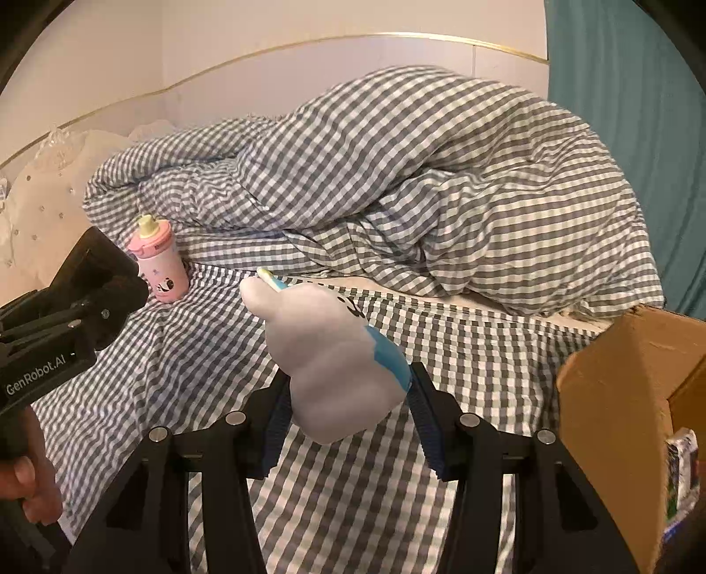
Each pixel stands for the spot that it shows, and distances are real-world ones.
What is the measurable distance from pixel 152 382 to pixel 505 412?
441mm

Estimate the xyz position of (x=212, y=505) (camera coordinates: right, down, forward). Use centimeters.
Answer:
(-3.1, 4.6, 4.1)

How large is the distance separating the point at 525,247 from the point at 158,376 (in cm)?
51.0

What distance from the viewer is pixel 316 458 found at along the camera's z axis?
0.231 metres

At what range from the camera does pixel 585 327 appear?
0.308 metres

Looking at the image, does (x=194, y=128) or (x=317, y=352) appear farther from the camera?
(x=194, y=128)

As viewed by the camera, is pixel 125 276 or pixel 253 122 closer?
pixel 125 276

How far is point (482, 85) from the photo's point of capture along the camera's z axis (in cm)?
25.9

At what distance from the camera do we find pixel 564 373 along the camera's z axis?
0.685 ft

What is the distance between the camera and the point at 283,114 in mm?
1063

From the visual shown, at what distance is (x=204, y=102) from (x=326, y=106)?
4.610 feet

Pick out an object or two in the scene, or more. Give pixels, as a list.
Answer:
- brown cardboard box (627, 389)

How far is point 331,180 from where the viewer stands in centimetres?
35.3

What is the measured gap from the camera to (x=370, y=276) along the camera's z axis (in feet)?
1.412

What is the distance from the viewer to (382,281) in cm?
42.0

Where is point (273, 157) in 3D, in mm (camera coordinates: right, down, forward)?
(-112, -196, 340)

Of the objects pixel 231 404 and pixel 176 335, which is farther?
pixel 176 335

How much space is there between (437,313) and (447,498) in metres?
0.245
